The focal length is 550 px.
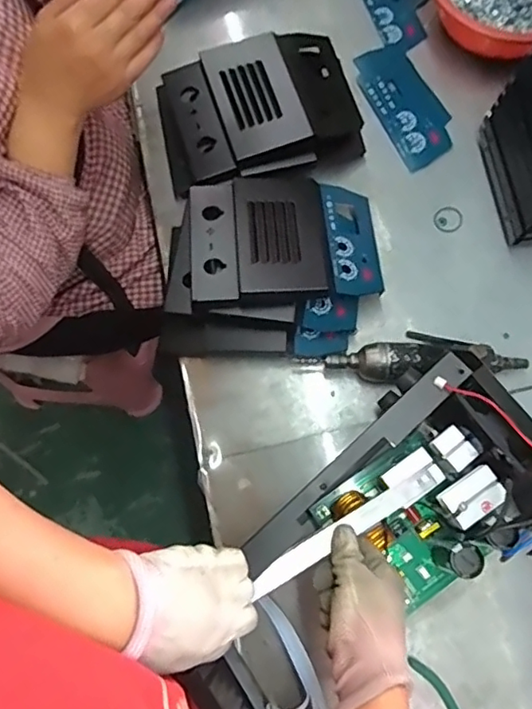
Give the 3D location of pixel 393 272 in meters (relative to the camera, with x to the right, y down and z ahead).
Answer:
(0.149, -0.096, 0.639)

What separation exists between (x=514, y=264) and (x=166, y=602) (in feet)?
1.73

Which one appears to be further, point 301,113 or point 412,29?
point 412,29

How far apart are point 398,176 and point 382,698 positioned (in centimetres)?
54.9

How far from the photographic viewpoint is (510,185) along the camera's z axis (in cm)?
60.2

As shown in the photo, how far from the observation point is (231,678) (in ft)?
1.62

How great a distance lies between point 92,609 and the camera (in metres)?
0.31

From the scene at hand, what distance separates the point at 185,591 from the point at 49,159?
1.570 feet

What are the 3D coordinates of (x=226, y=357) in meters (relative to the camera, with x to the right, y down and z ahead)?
(-0.044, 0.003, 0.621)

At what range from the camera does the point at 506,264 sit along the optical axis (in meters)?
0.63

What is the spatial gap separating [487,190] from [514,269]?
0.10 metres

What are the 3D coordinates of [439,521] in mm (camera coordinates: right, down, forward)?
(164, 158, 510)

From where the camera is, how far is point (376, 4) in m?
0.73

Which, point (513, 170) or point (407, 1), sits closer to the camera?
point (513, 170)

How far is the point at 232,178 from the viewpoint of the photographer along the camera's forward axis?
62.4 centimetres

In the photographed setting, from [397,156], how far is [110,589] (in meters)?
0.58

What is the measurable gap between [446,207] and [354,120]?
0.491ft

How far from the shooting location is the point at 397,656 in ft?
1.19

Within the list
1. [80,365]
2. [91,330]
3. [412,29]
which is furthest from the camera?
[80,365]

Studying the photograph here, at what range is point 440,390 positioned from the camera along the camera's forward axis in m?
0.44

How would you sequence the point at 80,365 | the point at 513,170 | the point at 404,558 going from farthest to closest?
the point at 80,365
the point at 513,170
the point at 404,558

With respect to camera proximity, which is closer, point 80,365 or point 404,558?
point 404,558

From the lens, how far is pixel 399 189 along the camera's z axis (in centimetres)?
66.1
